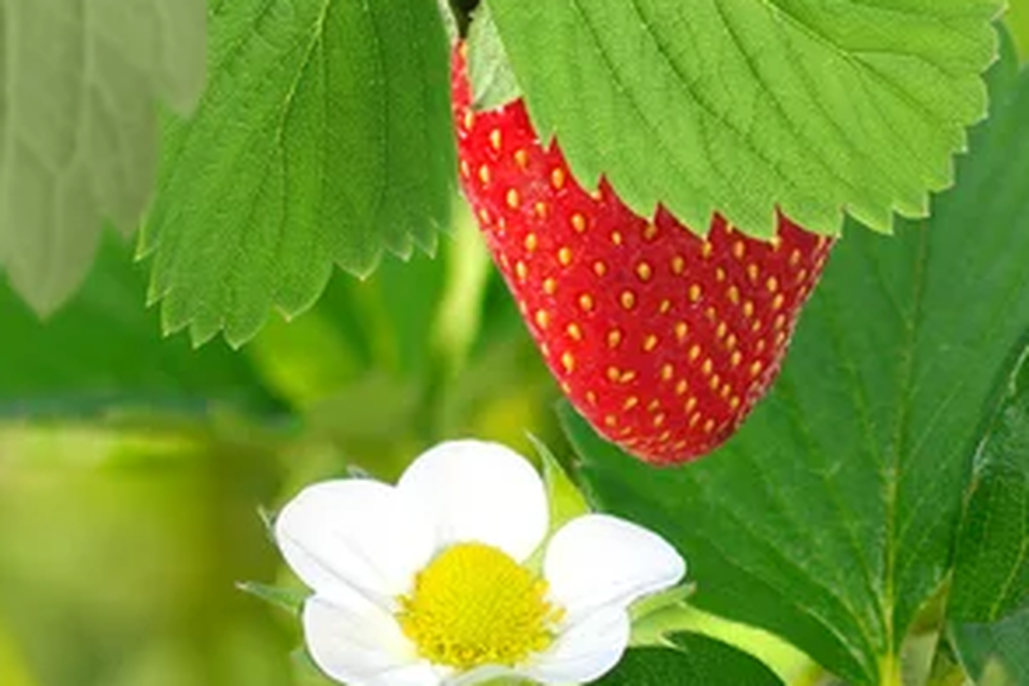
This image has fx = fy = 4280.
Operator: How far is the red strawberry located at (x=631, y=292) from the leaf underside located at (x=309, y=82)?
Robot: 27mm
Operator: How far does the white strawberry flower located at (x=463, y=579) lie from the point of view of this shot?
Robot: 302mm
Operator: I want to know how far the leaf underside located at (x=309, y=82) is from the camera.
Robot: 282mm
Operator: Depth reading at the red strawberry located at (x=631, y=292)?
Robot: 294mm
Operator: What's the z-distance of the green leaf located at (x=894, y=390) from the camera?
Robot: 321mm
